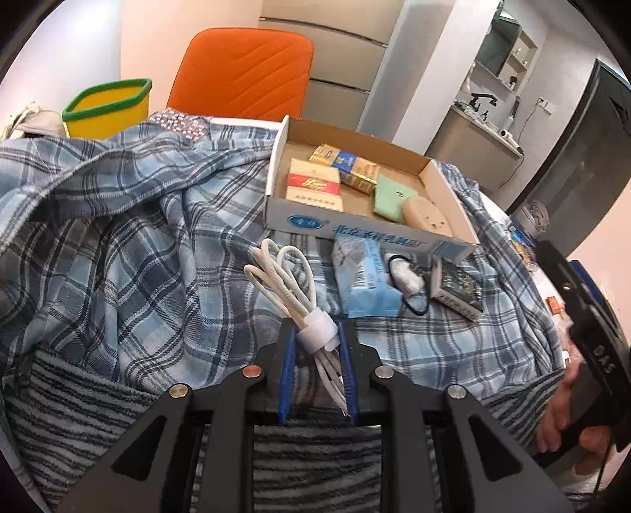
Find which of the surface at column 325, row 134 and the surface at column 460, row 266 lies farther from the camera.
The surface at column 325, row 134 is the more distant one.
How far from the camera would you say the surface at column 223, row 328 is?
Roughly 0.152 metres.
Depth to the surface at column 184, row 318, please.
It's about 0.138 metres away.
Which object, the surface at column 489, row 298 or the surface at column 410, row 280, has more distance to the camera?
The surface at column 489, row 298 lies farther out.
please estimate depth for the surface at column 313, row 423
Roughly 0.103 metres.
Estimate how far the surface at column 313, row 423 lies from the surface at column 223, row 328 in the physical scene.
Somewhere around 0.086 metres.
